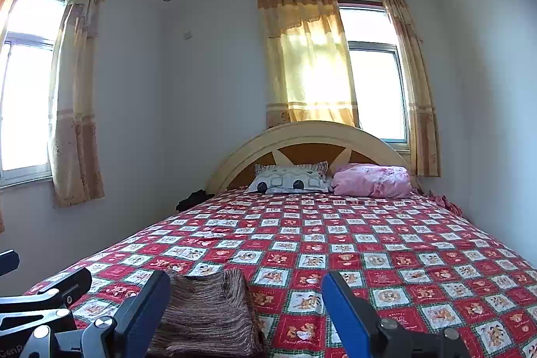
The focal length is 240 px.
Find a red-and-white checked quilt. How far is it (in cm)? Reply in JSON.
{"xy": [423, 267], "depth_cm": 51.9}
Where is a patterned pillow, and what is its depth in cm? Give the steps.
Location: (311, 180)
Edge pixels: (253, 180), (324, 179)
Apparent size = sqrt((324 - 253)^2 + (180 - 179)^2) = 71 px
Physical size ≈ 54.5 cm
Depth = focal length * physical size / apparent size = 240 * 54.5 / 71 = 184.2 cm
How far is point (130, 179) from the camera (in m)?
1.88
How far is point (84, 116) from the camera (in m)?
1.33
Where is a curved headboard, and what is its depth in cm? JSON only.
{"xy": [297, 141], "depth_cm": 192.9}
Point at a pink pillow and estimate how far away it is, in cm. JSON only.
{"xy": [369, 180], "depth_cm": 146.6}
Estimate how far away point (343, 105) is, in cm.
180.5
